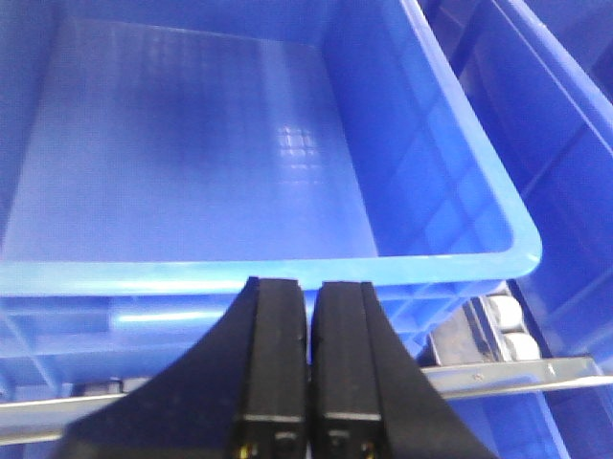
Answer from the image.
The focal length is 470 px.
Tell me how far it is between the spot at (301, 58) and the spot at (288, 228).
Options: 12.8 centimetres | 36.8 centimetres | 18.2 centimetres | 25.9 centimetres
25.9 centimetres
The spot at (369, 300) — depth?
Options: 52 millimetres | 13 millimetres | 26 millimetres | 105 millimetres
105 millimetres
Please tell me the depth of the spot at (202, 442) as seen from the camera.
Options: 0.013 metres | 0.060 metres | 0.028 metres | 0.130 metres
0.060 metres
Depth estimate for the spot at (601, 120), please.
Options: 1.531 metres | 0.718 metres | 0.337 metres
0.337 metres
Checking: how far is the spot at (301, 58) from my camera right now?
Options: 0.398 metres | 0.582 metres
0.582 metres
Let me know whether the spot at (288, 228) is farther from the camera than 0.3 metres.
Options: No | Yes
Yes
